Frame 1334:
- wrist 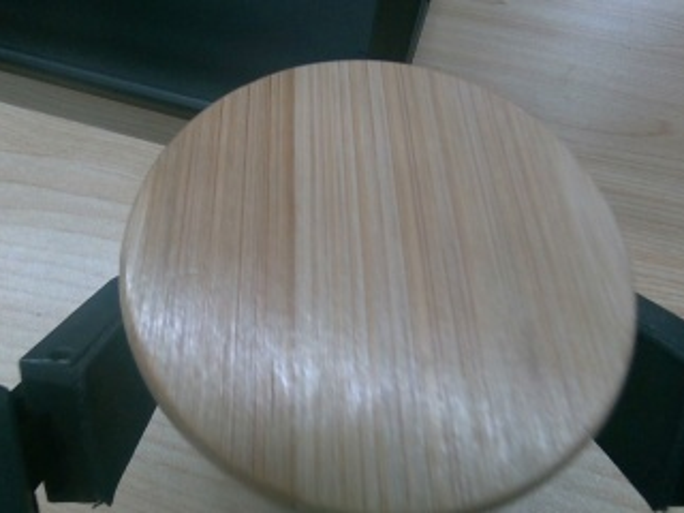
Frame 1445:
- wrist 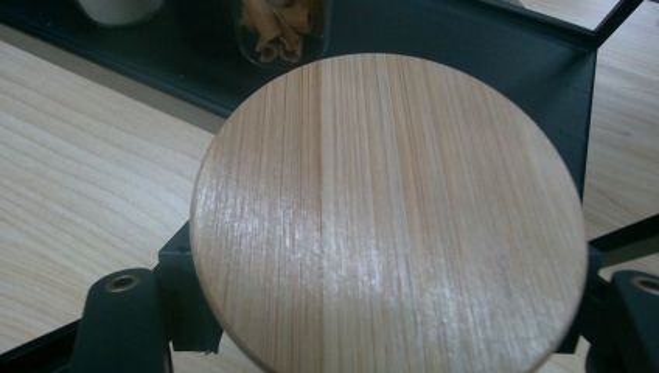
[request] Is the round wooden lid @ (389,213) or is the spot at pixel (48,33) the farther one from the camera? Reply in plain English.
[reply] For the round wooden lid @ (389,213) versus the spot at pixel (48,33), the deeper object is the spot at pixel (48,33).
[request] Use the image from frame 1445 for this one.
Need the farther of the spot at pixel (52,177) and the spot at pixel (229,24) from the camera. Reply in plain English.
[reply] Seen from the camera, of the spot at pixel (52,177) and the spot at pixel (229,24) the further one is the spot at pixel (229,24).
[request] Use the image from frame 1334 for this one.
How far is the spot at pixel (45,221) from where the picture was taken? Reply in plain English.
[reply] Measured from the camera, the spot at pixel (45,221) is 15.3cm away.
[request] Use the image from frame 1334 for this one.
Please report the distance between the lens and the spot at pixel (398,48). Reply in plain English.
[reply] From the look of it, the spot at pixel (398,48) is 11.4cm from the camera.
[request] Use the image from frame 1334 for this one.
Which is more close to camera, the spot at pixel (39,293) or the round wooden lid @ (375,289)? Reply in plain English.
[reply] Of the spot at pixel (39,293) and the round wooden lid @ (375,289), nearest the camera position is the round wooden lid @ (375,289).
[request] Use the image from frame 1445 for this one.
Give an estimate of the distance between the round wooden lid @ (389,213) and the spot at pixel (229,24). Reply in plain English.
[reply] The distance separating the round wooden lid @ (389,213) and the spot at pixel (229,24) is roughly 24.5cm.
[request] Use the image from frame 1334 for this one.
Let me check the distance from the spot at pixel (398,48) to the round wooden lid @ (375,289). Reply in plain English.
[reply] Taking depth into account, the spot at pixel (398,48) and the round wooden lid @ (375,289) are 7.8cm apart.
